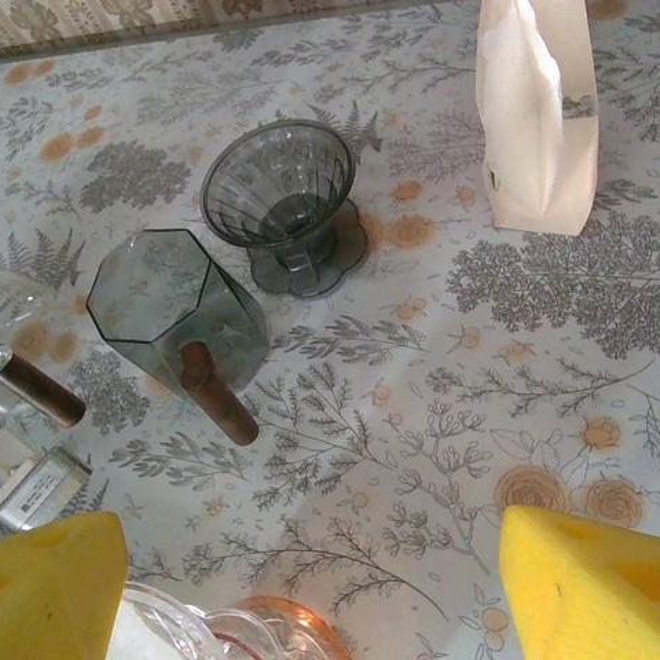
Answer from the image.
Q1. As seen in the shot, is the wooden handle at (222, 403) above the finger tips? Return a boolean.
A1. true

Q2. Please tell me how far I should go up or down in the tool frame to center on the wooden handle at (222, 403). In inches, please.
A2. 3.7 in down

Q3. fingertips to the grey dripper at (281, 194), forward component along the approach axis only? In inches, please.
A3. 13.0 in

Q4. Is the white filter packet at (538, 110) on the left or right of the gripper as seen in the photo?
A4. right

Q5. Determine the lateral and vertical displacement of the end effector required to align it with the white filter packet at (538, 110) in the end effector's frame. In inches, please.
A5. 5.4 in to the right, then 2.2 in up

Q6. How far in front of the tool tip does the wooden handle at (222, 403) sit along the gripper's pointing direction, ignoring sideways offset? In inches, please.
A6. 7.3 in

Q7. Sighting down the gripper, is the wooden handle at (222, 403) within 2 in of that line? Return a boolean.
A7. false

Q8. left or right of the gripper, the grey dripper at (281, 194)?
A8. left

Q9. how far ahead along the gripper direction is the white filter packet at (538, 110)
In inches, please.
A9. 10.4 in

